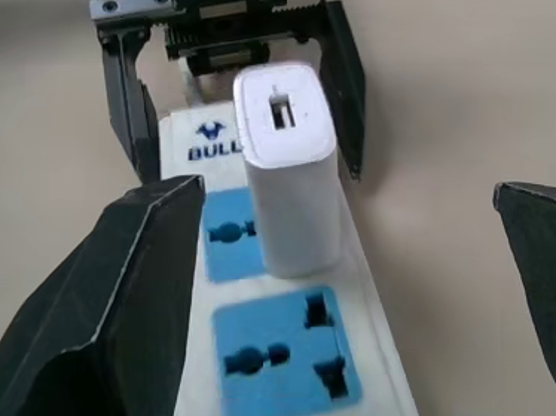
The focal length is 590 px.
### Would a ruler show the charger seen at (289,168) as wider than 1.1 centimetres?
yes

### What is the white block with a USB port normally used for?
Charging

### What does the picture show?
A white USB charger sits on a white power strip with blue socket panels, with black gripper parts around it on a plain pale surface.

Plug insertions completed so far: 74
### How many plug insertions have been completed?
74 plug insertions have been completed so far.

### Estimate the physical length of the charger seen at (289,168) from the picture.
5.8 centimetres

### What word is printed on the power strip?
BULL

